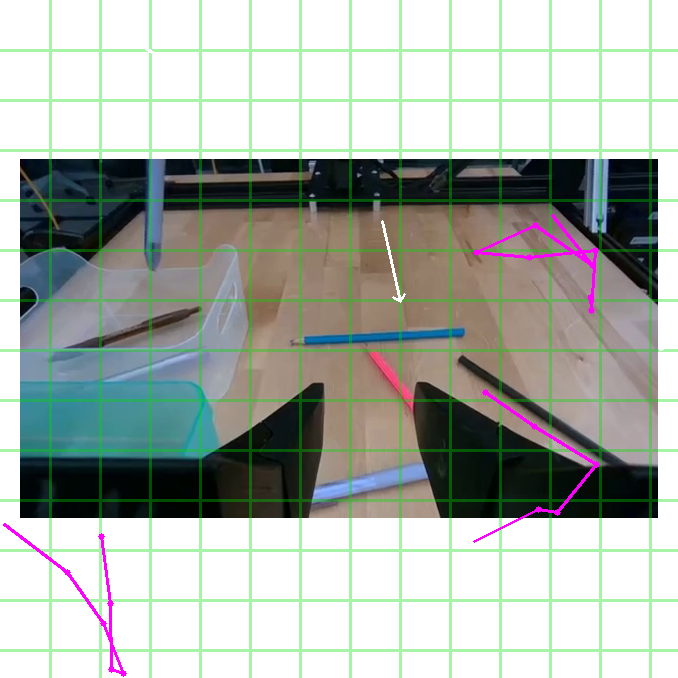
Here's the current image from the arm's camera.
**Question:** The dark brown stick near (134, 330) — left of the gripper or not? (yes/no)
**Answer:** Yes

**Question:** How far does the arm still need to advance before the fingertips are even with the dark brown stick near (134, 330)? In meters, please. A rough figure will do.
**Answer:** Estimated 0.22 m.

